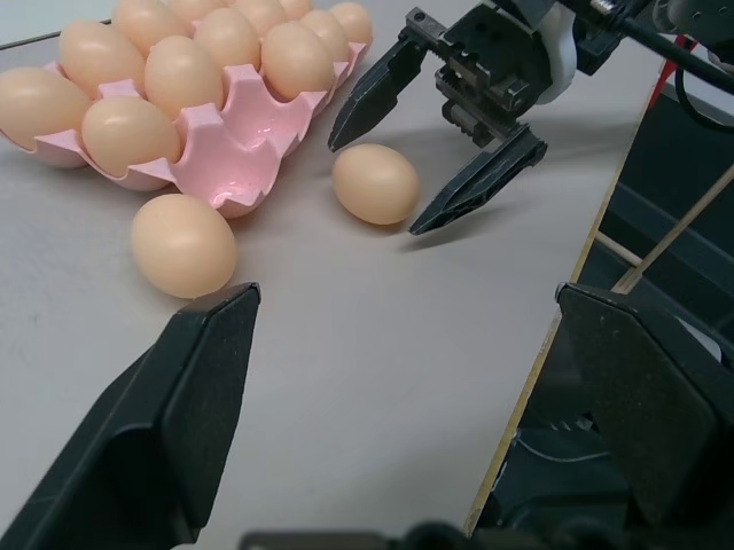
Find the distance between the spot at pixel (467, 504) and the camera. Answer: around 6.2 in
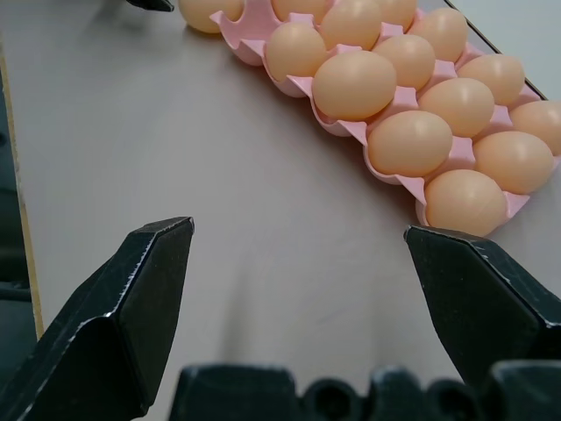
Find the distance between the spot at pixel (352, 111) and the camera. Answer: around 7.8 in
